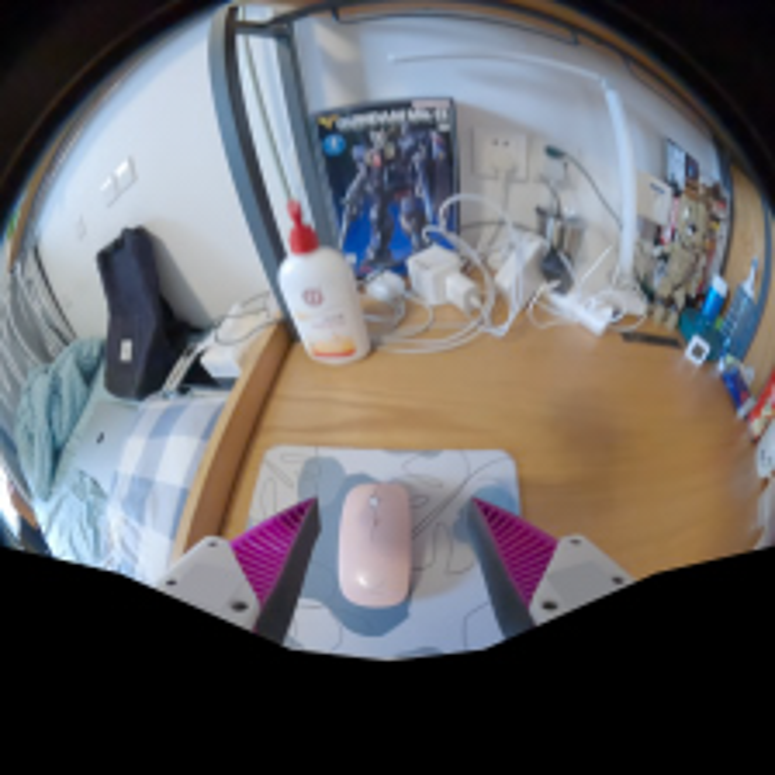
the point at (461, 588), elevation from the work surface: 0 cm
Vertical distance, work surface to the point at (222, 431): 4 cm
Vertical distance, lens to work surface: 27 cm
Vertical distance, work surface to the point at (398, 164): 20 cm
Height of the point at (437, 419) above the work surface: 0 cm
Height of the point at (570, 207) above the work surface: 13 cm
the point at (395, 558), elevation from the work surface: 3 cm
